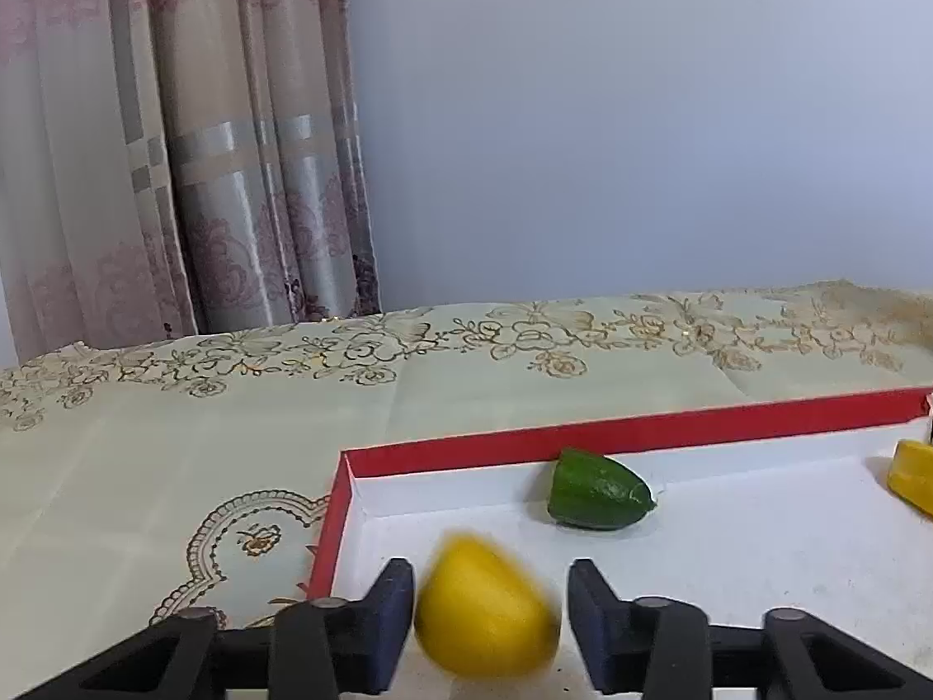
[request] After rotating the image 180 degrees, would the yellow fruit near column 485, row 607 be shown higher than the green fruit near column 600, row 491?
[reply] yes
[request] With only the camera's flash lighting them and equally reflective surfaces, which should I tell someone will look brighter, the green fruit near column 600, row 491 or the yellow fruit near column 485, row 607?
[reply] the yellow fruit
[request] If someone denied that the green fruit near column 600, row 491 is farther from the camera than the yellow fruit near column 485, row 607, would they be wrong or right?
[reply] wrong
